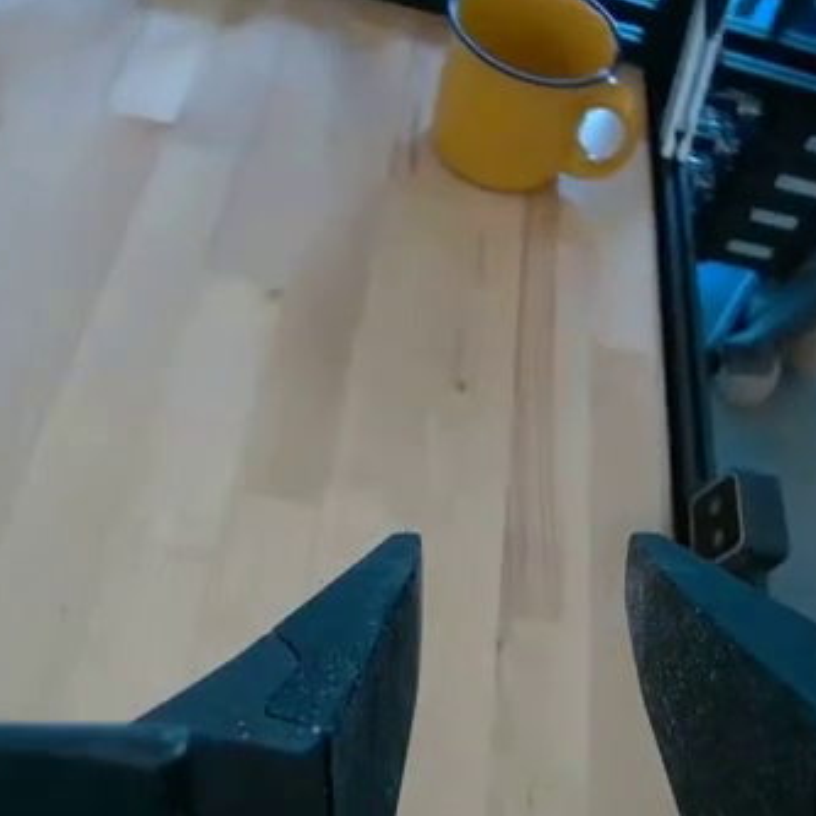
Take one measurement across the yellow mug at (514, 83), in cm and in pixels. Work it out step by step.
True size ≈ 11.5 cm
Endpoints: (439, 83), (621, 83)
Size in pixels = 621 − 439 = 182 px
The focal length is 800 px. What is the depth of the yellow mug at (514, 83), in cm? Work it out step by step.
Distance = focal length × true size / size in pixels = 800 × 11.5 / 182 = 50.5 cm
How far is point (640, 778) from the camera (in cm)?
37.2
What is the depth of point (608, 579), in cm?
41.9
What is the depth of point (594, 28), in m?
0.51
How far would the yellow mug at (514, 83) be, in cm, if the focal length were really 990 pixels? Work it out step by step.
Distance = focal length × true size / size in pixels = 990 × 11.5 / 182 = 62.6 cm
